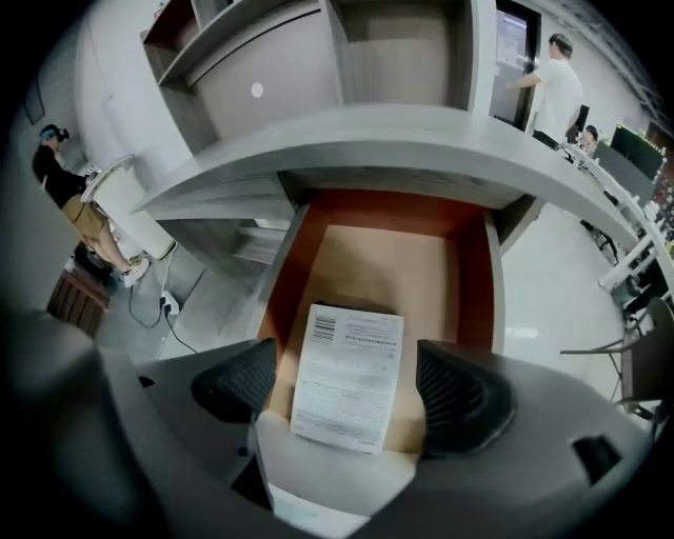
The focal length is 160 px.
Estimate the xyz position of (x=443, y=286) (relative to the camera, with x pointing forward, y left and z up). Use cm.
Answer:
(15.6, -11.3, -2.4)

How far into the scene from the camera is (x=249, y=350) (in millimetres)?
61

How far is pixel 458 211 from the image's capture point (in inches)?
5.29

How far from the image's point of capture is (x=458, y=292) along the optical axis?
0.150 meters

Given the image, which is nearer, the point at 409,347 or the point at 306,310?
the point at 409,347

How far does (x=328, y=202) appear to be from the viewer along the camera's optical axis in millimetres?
174

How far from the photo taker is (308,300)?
0.575 ft

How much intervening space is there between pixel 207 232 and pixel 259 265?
31.2cm

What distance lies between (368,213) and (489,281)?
13.9 centimetres

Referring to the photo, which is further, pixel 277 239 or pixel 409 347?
pixel 277 239

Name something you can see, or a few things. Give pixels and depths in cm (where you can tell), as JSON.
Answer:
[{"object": "small flat white box", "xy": [349, 358]}, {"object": "open drawer", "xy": [390, 210], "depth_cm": 16.4}]

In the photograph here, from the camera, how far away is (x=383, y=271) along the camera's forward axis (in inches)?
6.90

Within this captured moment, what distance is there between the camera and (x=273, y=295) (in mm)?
128

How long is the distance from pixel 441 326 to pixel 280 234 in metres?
0.687

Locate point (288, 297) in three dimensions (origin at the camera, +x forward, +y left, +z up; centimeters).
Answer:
(15.0, 5.2, -3.2)

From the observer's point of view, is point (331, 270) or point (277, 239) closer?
point (331, 270)

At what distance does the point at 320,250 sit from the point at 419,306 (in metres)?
0.132

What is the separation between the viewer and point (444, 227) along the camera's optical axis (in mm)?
162
